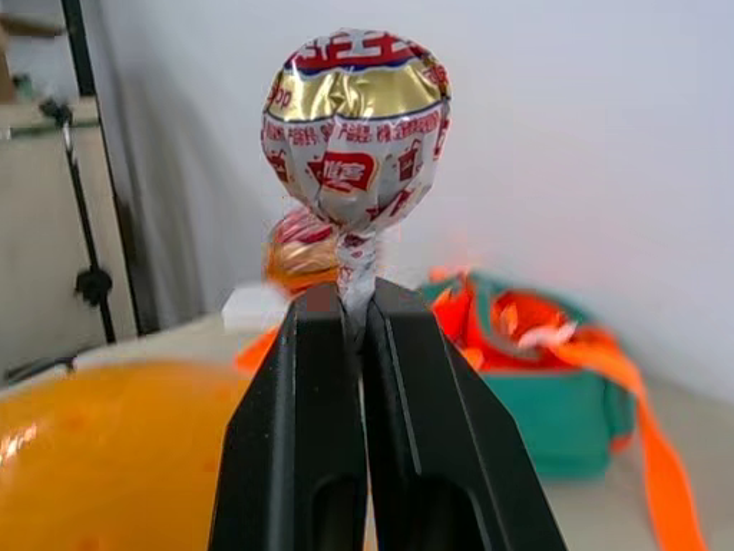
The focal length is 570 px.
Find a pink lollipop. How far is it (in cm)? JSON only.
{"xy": [357, 134], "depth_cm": 7.8}
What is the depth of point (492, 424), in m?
0.07
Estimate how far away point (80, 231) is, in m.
1.02
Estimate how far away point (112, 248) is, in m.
1.05
